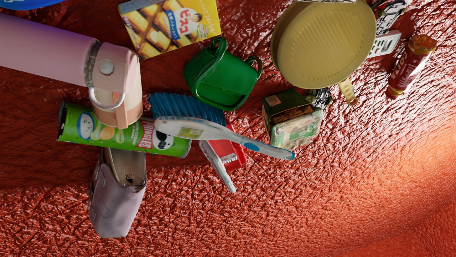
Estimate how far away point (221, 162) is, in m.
0.75
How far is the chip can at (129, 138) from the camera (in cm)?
61.2
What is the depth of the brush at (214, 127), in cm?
65.2
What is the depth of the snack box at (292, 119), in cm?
74.0
